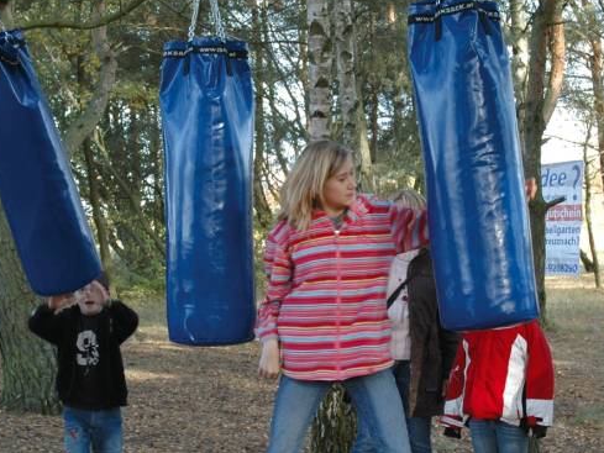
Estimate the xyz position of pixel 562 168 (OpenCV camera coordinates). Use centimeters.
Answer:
(480, -107, 1717)

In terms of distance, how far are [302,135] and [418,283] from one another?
55.1ft

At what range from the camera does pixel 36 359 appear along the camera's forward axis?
8104mm

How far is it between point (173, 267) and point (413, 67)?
4.17ft

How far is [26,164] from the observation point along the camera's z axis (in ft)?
13.2

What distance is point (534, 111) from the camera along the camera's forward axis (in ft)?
28.8

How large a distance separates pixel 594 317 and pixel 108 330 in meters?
13.8

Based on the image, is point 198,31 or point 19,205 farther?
point 198,31

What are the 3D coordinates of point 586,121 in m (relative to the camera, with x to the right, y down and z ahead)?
(7.68, -2.84, 25.23)

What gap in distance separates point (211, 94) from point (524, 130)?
5.59m

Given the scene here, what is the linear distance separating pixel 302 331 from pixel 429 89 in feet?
3.39

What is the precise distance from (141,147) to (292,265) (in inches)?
706

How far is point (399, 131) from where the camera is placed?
68.5 ft

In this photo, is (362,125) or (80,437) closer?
(80,437)

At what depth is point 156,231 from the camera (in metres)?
22.3

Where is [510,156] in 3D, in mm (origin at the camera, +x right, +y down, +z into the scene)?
(756, -255, 3379)

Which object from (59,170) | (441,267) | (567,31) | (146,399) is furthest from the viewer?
(567,31)

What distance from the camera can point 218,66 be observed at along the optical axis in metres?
3.91

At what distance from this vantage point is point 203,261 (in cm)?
380

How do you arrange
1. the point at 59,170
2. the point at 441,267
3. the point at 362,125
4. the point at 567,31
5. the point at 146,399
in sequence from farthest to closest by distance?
the point at 567,31
the point at 146,399
the point at 362,125
the point at 59,170
the point at 441,267

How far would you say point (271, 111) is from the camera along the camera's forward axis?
20.9 m

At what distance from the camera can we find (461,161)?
3.34 metres
